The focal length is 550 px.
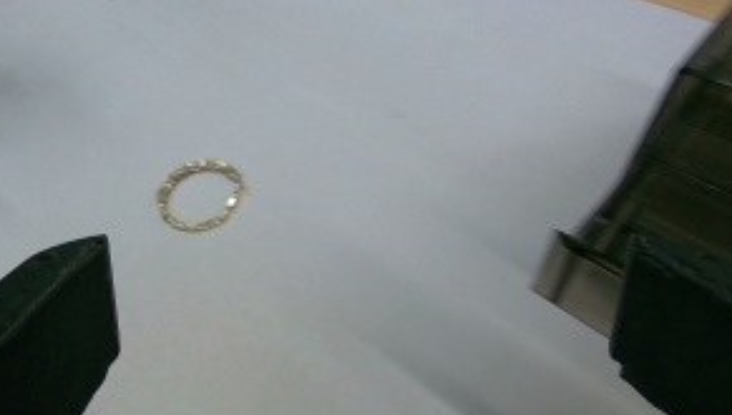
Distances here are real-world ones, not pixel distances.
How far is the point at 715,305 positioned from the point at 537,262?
17.2cm

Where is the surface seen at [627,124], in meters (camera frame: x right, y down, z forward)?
(0.134, -0.043, 0.297)

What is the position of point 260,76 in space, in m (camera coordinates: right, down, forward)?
(-0.065, -0.080, 0.331)

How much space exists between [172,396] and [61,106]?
0.210 m

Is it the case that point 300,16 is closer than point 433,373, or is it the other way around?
point 433,373

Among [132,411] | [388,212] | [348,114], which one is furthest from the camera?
[348,114]

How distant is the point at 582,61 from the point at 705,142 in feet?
0.559

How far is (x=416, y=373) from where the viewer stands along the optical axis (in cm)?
21.4

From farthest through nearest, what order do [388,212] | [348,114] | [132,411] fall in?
[348,114], [388,212], [132,411]

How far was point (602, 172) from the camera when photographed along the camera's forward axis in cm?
27.7

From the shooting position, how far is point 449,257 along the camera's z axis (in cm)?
24.8

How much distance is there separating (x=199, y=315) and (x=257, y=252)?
0.039 metres

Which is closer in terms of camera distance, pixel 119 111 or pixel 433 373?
pixel 433 373

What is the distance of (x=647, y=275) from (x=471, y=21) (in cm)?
30.1

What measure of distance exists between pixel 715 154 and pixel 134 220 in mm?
240

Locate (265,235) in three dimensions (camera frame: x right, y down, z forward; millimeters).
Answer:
(-48, 13, 257)

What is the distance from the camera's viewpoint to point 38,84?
33.7 centimetres

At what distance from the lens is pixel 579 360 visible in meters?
0.218

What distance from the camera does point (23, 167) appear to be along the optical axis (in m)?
0.290

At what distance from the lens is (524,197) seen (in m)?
0.268

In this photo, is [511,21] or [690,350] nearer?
[690,350]

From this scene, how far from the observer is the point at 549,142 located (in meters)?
0.290

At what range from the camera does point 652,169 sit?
0.616 ft
